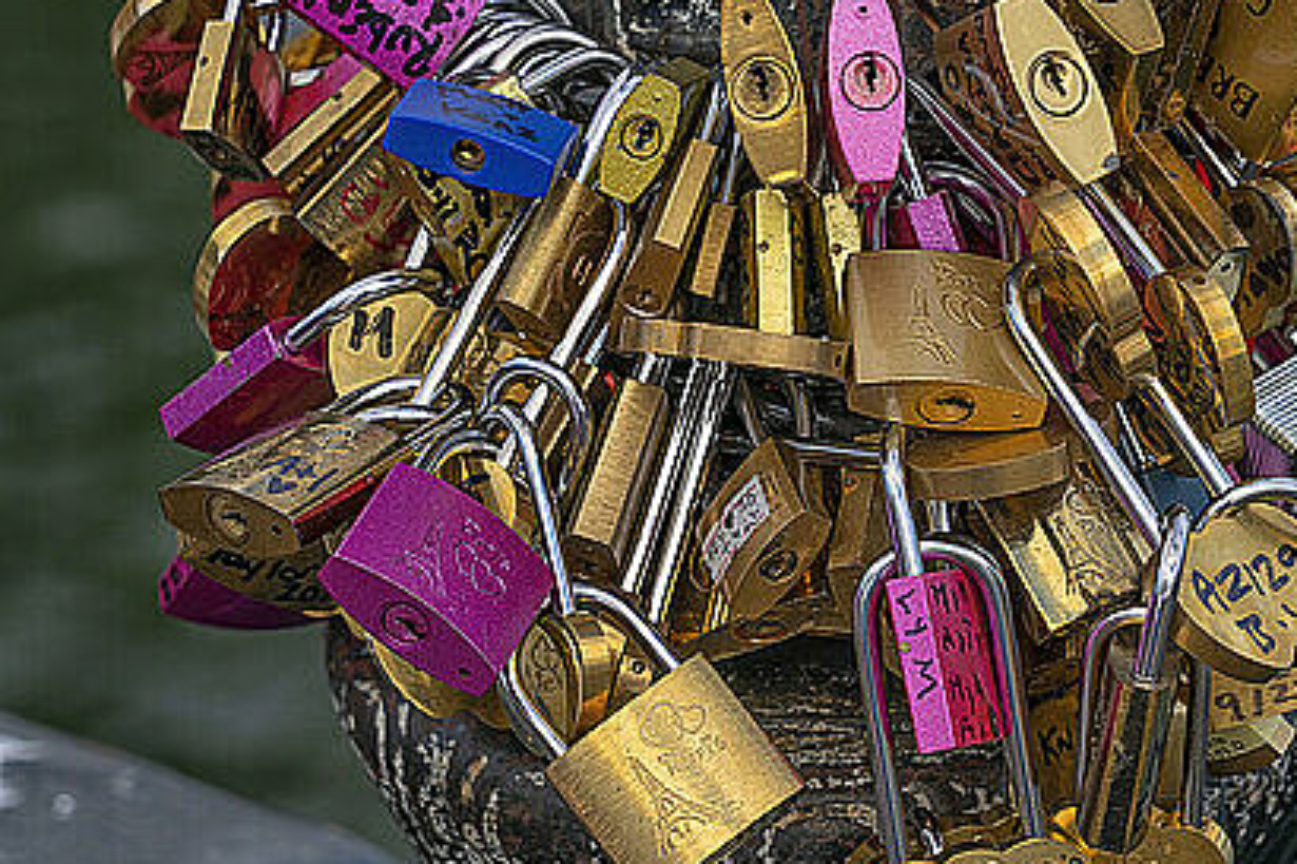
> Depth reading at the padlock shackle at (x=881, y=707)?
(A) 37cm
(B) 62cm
(B) 62cm
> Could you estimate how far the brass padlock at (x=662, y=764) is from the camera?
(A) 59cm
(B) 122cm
(A) 59cm
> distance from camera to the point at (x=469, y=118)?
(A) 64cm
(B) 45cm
(A) 64cm
